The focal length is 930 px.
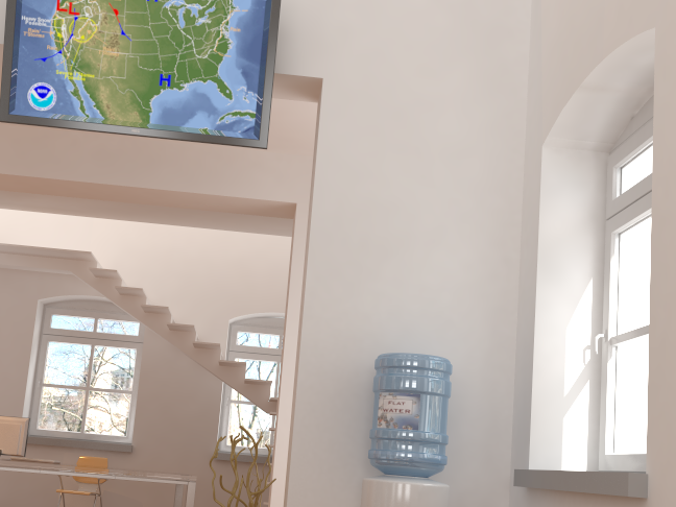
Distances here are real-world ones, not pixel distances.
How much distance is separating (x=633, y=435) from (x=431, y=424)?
1.02 metres

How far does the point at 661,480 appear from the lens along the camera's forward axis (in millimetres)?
3005

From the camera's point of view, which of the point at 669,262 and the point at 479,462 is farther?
the point at 479,462

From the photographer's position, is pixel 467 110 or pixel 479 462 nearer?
pixel 479 462

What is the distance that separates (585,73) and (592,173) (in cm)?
69

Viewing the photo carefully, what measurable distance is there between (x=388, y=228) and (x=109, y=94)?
5.28 ft

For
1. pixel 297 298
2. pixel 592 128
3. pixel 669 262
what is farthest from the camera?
pixel 297 298

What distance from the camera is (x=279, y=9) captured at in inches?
191

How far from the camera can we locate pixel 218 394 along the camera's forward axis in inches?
430

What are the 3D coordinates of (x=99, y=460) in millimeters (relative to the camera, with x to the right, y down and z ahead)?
(-2666, 2313, 10146)

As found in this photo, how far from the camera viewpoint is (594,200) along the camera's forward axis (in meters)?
4.72

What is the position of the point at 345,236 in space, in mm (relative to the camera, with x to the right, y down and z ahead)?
(40, -89, 4870)

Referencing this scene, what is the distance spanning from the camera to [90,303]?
11342 mm

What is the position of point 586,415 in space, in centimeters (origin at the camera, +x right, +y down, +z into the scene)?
(120, 79, 448)

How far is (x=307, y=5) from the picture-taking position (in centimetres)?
514

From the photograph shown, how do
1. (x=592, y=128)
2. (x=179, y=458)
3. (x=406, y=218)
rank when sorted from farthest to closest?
(x=179, y=458)
(x=406, y=218)
(x=592, y=128)

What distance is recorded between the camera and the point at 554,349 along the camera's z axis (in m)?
4.53

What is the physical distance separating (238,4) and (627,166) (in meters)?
2.12

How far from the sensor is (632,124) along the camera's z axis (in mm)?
4520

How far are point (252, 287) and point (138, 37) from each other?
261 inches

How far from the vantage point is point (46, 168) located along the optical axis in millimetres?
7283

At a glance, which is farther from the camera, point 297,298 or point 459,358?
point 297,298

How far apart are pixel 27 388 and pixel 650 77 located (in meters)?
8.65
